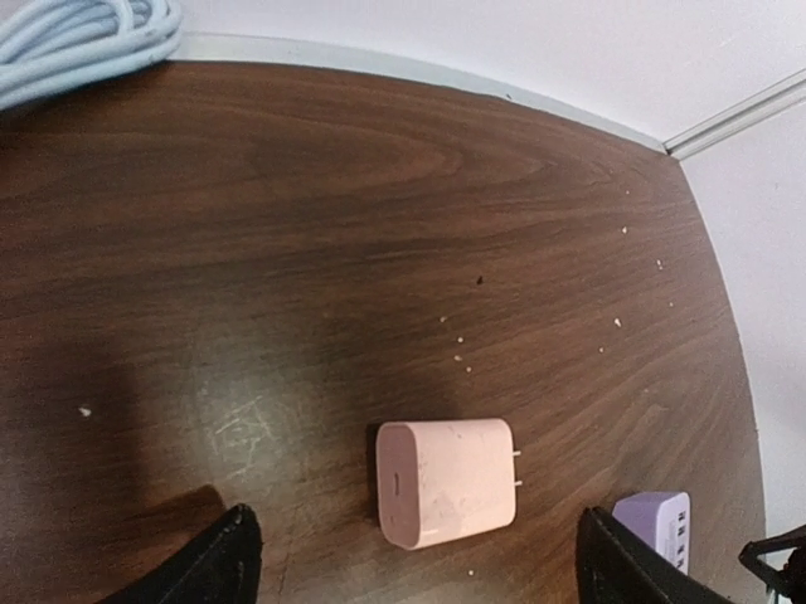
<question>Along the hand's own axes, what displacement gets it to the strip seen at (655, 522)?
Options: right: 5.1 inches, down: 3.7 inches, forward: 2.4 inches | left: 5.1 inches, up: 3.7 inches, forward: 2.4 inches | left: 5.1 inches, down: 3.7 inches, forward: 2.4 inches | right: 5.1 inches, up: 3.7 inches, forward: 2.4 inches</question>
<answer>right: 5.1 inches, down: 3.7 inches, forward: 2.4 inches</answer>
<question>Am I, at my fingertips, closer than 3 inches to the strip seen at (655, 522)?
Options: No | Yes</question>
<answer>No</answer>
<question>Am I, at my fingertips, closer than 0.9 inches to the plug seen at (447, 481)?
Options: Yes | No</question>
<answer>No</answer>
